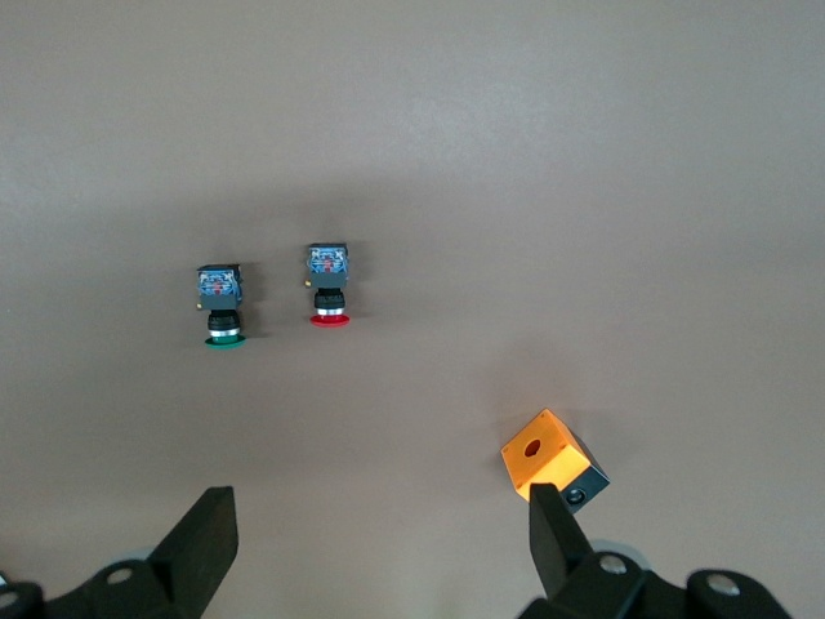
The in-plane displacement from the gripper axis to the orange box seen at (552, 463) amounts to 14.6 cm to the right and 12.4 cm down.
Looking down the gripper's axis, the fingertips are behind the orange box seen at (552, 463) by 30.5 cm.
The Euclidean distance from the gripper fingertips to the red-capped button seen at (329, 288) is 32.9 cm.
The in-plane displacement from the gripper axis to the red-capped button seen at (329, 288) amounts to 6.8 cm to the left and 4.5 cm up.
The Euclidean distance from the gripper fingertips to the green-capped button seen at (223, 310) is 36.8 cm.
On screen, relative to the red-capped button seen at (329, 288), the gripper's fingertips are lower.
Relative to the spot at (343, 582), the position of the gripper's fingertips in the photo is higher.
